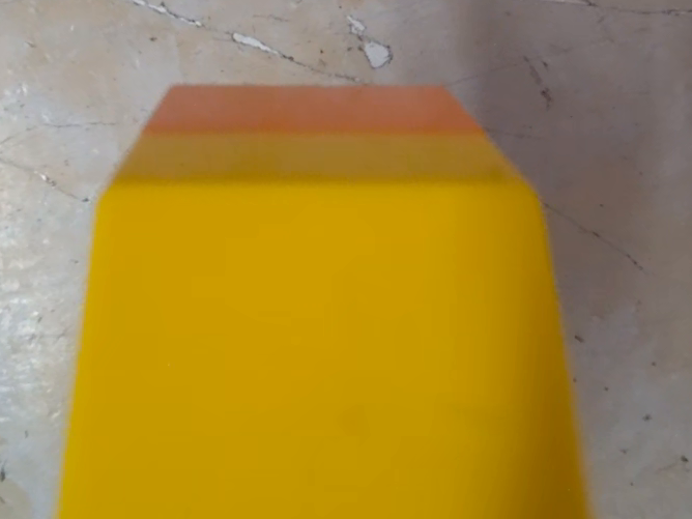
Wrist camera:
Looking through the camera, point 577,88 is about 18.8 cm away.
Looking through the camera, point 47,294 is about 19.1 cm away.
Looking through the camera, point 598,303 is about 21.4 cm away.
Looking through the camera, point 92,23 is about 16.5 cm away.
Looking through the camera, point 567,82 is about 18.7 cm away.
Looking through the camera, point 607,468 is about 23.7 cm away.
